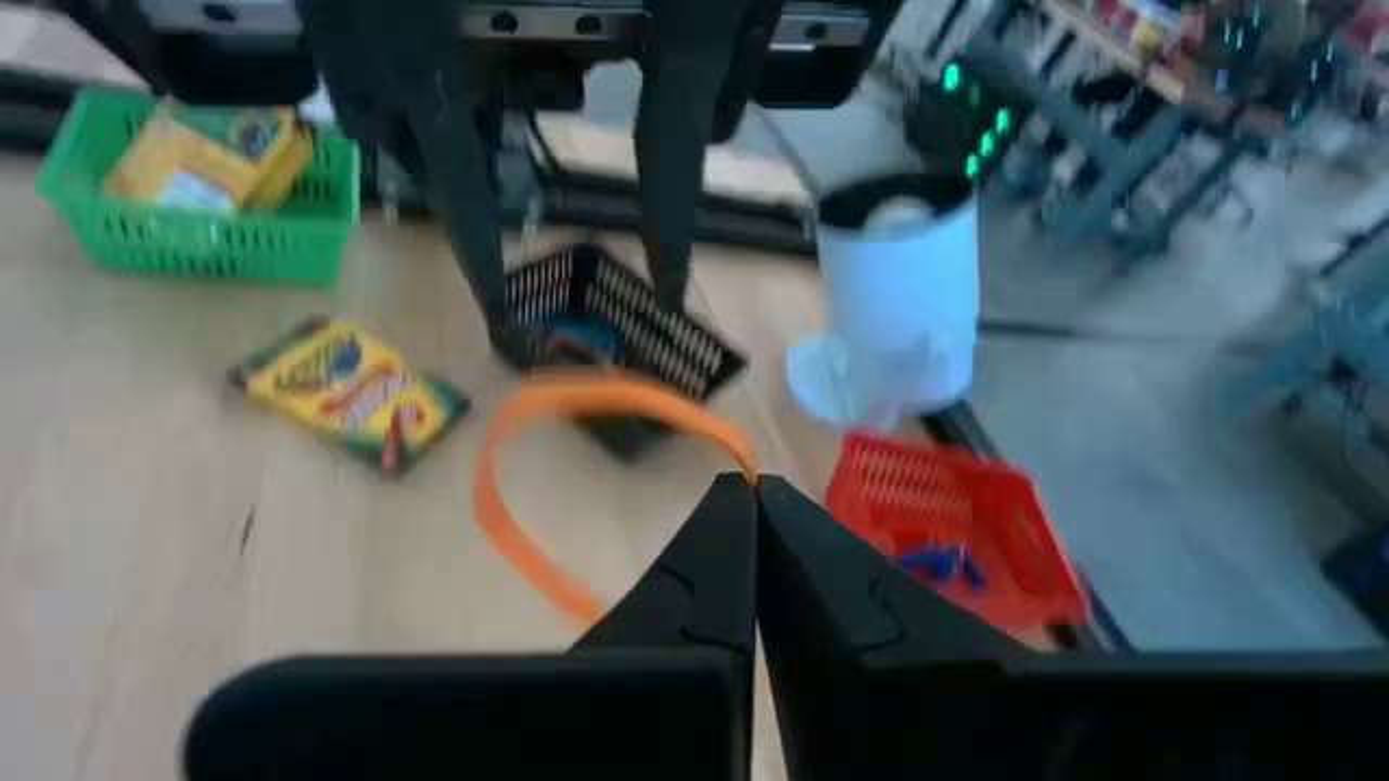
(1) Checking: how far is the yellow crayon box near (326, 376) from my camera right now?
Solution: It's about 40.4cm away.
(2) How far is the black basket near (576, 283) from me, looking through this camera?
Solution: It's about 52.0cm away.
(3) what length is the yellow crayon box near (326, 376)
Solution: Probably 11.4cm.
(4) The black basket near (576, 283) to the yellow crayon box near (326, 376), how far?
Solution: About 18.4cm apart.
